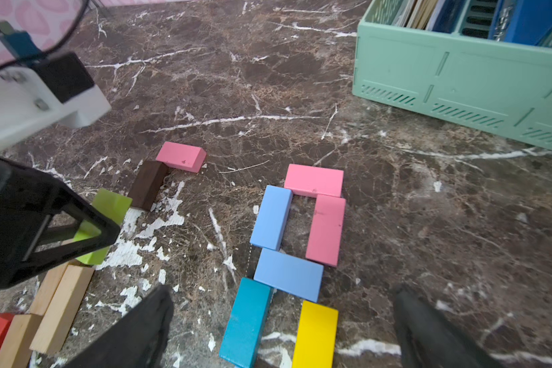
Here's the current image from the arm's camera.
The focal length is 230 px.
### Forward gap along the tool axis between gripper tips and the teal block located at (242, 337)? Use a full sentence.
Projected onto the approach axis, the distance from the fingertips to the teal block located at (242, 337) comes to 5.0 centimeters.

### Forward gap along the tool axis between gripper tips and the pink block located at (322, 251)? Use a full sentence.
Projected onto the approach axis, the distance from the fingertips to the pink block located at (322, 251) comes to 9.3 centimeters.

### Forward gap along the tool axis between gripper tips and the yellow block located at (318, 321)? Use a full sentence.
Projected onto the approach axis, the distance from the fingertips to the yellow block located at (318, 321) comes to 5.2 centimeters.

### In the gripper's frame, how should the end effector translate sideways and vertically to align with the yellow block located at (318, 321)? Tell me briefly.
Go 3.0 centimeters right and 10.0 centimeters down.

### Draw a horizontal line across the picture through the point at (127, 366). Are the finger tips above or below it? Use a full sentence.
The finger tips appear above the point at (127, 366) in the picture.

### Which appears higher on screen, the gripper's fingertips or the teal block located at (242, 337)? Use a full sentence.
The gripper's fingertips are higher in the photo.

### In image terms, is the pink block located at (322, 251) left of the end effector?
no

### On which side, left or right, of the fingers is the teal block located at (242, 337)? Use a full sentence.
The teal block located at (242, 337) is positioned to the gripper's left.

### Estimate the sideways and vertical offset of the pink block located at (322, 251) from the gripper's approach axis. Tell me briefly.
It's 3.7 centimeters right and 6.9 centimeters down.

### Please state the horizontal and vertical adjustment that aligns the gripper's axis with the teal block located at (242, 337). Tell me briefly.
Shift 3.4 centimeters left and 11.8 centimeters down.

